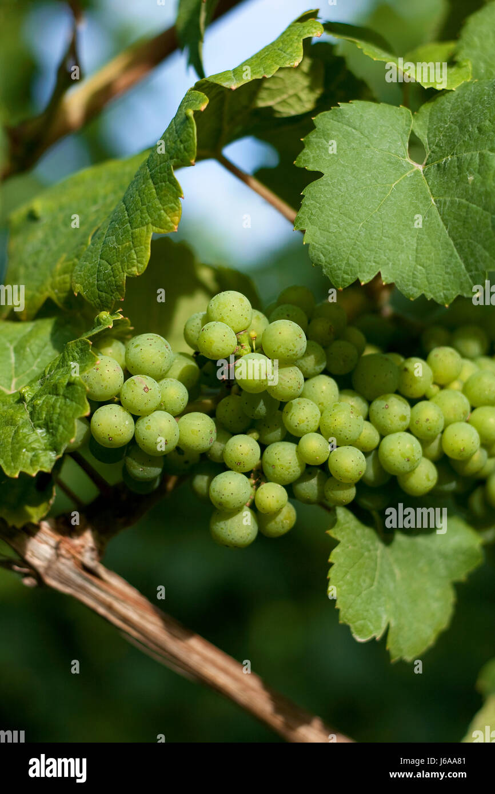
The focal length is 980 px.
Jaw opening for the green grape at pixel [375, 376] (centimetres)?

Approx. 1.3 cm

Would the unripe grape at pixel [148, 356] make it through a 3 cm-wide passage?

Yes

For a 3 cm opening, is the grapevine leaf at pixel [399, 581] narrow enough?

No

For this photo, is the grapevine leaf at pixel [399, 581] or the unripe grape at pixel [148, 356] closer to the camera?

The unripe grape

